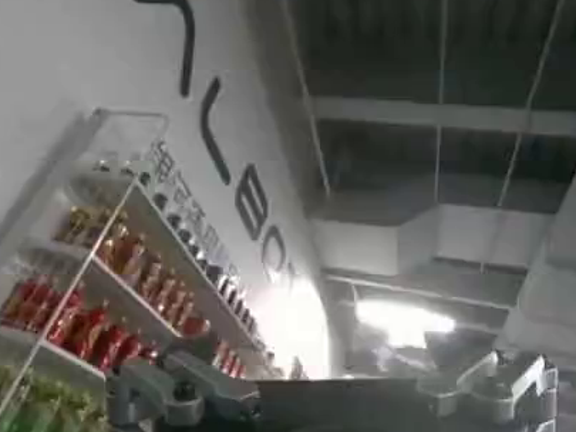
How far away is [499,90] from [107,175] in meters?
3.35

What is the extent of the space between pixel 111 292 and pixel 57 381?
1.242 feet

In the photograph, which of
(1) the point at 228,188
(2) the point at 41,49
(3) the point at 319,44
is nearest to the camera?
(2) the point at 41,49

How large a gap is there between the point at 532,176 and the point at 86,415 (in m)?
4.63

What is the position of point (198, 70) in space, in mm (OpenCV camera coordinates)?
(-522, -849, 2785)

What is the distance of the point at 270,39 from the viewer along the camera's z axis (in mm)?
3722

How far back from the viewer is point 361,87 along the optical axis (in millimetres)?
4262

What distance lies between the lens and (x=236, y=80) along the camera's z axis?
3288 millimetres

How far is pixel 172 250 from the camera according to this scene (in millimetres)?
2189

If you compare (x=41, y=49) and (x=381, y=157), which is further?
(x=381, y=157)

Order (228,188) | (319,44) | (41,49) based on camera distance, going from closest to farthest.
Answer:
1. (41,49)
2. (228,188)
3. (319,44)

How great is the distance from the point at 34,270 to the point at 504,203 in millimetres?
4324

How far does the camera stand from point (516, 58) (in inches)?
159.55

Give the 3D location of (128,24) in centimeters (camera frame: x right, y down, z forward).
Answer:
(-72.2, -86.5, 216.8)

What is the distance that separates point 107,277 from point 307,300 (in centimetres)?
435.5

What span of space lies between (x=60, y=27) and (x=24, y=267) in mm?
902

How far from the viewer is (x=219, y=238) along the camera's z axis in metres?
3.37

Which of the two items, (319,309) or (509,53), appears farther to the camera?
(319,309)

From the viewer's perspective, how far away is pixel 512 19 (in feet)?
12.97

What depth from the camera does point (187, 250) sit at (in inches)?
86.00

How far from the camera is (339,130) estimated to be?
5321 mm

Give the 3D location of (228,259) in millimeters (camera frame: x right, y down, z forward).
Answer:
(-446, 326, 3548)

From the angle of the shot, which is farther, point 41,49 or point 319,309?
point 319,309
